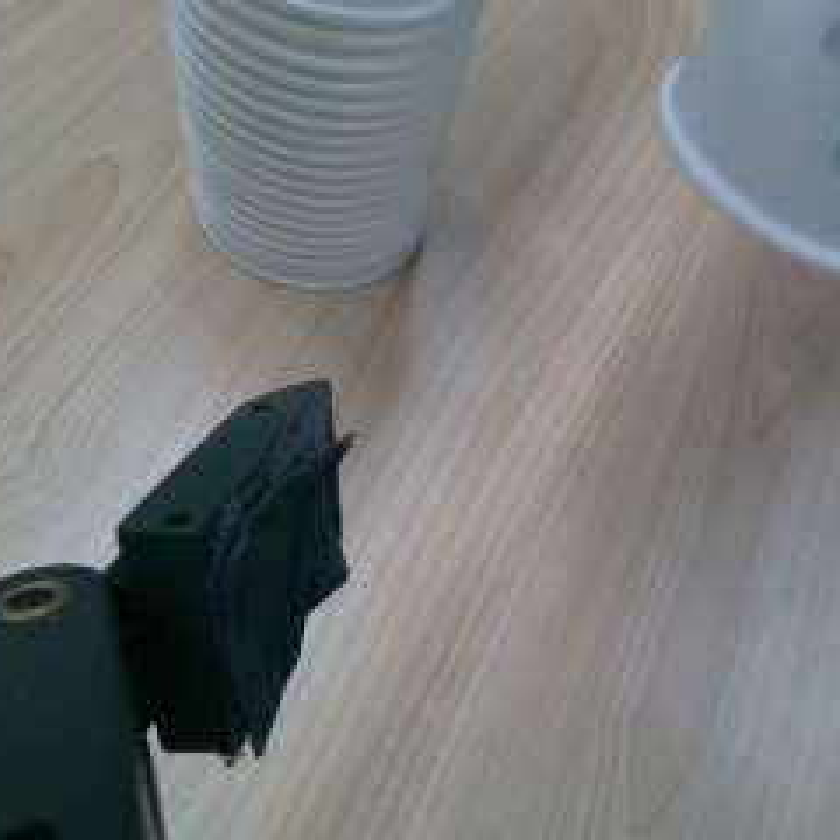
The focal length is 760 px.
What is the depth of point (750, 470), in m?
0.245
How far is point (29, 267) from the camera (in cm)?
20.9
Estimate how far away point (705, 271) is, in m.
0.280
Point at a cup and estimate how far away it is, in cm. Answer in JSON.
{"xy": [320, 78], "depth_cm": 16.3}
